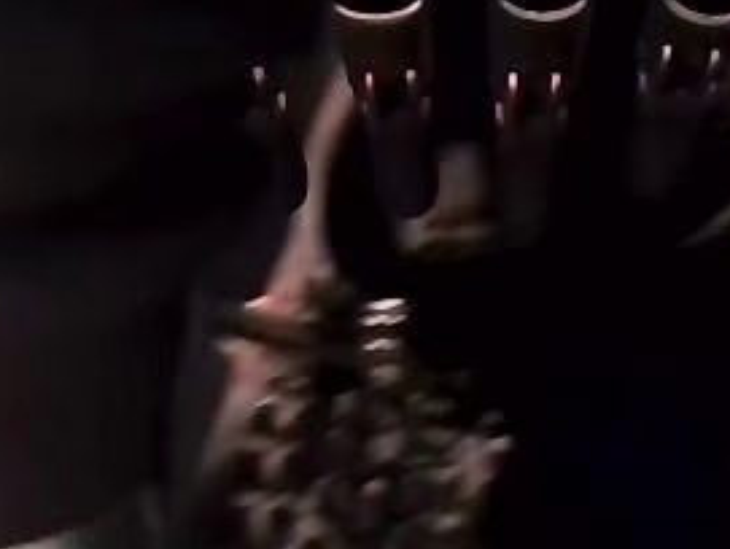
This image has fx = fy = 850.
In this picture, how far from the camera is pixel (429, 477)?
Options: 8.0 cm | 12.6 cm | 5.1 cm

12.6 cm

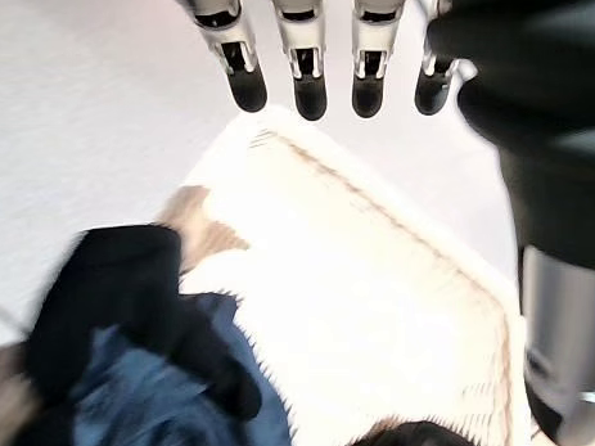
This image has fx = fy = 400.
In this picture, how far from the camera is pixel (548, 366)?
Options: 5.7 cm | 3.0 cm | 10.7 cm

10.7 cm

